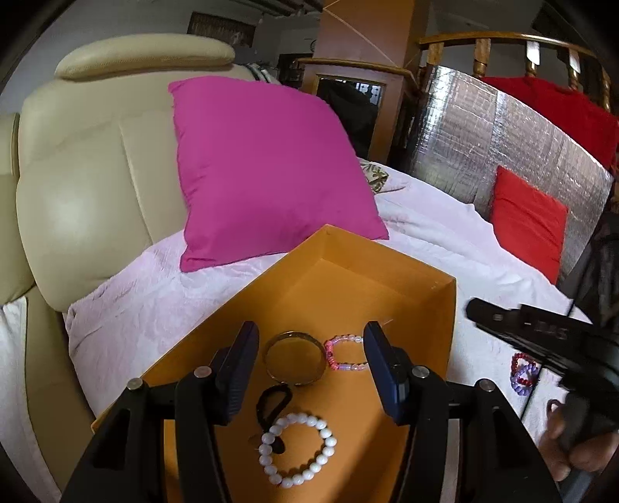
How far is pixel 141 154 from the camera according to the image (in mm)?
286

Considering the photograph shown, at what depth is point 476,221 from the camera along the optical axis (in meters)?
0.536

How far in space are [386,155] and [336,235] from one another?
25.14 inches

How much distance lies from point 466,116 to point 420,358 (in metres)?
0.994

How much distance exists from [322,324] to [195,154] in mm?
284

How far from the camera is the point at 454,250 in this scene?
49.1 centimetres

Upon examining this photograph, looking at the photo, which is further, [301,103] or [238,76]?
[238,76]

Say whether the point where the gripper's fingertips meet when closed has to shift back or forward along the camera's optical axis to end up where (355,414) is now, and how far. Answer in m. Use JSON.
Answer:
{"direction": "forward", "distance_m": 0.051}

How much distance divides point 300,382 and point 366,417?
7.0 centimetres

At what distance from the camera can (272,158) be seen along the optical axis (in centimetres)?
32.4

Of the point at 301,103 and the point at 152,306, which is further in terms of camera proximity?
the point at 301,103

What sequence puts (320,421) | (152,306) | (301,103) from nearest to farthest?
(320,421) → (152,306) → (301,103)

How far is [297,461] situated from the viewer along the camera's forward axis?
142 mm

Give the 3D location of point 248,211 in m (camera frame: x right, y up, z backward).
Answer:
(-0.080, 0.072, -0.301)

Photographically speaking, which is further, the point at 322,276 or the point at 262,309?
the point at 322,276

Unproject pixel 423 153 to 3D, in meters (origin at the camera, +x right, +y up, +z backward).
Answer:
(0.503, 0.493, -0.870)

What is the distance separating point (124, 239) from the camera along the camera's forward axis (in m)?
0.277

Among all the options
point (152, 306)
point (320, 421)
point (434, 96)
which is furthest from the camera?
point (434, 96)

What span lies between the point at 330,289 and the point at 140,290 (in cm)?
26.2

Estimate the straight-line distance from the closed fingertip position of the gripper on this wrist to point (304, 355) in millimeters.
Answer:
111

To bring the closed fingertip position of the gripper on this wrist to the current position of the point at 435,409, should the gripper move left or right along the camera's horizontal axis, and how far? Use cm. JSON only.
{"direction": "right", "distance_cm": 3.7}

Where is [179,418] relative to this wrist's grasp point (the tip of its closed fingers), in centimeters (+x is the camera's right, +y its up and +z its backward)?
(-3.5, -0.8, 8.2)

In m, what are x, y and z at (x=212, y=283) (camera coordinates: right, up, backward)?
(-0.129, -0.024, -0.300)

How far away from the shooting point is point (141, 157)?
0.286m

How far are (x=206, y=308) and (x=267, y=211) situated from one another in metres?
0.150

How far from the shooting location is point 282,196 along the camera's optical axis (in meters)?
0.324

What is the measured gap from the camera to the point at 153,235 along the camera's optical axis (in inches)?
12.36
